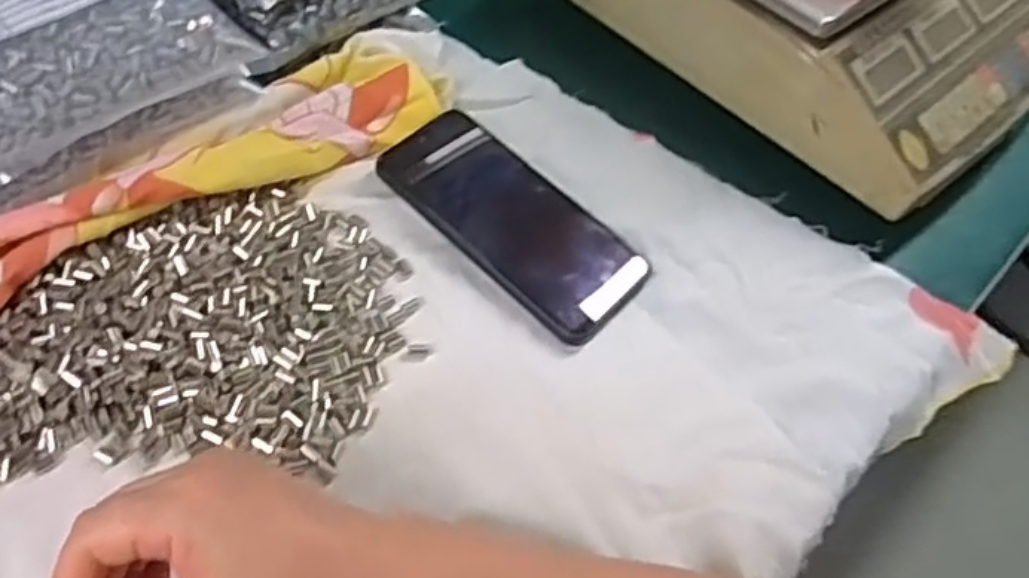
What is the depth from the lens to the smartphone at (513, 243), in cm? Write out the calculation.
Opposite edges: (415, 132), (617, 313)
Real size parallel to the image plane ≈ 16.3 cm
Apparent size = √((617 − 415)² + (313 − 132)²) = 271 px
Focal length ≈ 830 px
Distance from the camera = focal length × real size / apparent size = 830 × 16.3 / 271 = 49.9 cm
